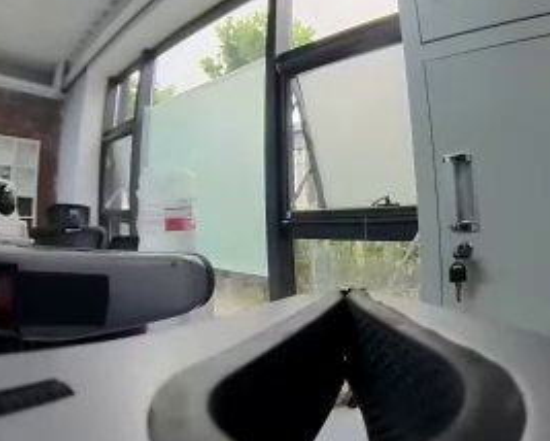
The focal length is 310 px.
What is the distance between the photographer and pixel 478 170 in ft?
1.125

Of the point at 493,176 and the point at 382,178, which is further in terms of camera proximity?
the point at 382,178

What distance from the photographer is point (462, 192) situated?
0.362 m

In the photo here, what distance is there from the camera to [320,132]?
4.877ft

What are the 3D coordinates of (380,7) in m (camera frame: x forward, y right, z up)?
(1.153, 0.459, 0.981)

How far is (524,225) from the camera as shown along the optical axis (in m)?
0.311

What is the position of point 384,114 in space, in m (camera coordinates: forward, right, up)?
(1.235, 0.469, 0.453)

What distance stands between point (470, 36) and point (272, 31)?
4.676ft

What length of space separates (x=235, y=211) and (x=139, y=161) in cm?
131.1

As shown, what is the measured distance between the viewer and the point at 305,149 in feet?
5.101

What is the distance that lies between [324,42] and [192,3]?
1.245 metres

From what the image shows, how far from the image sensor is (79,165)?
3126 millimetres

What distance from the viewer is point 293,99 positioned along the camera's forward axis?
154.9 cm

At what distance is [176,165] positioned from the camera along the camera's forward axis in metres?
2.345

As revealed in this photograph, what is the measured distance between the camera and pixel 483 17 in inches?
11.90

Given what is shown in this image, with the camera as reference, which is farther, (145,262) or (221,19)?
(221,19)

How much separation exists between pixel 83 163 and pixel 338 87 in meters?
2.935

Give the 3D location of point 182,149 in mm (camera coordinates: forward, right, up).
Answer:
(2280, -693, 496)

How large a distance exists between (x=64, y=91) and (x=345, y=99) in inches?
155.45

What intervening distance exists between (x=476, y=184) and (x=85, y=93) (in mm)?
3803

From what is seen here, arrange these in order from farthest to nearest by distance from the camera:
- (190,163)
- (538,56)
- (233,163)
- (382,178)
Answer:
1. (190,163)
2. (233,163)
3. (382,178)
4. (538,56)

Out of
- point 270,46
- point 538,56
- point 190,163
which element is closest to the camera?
point 538,56

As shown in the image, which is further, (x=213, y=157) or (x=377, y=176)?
(x=213, y=157)
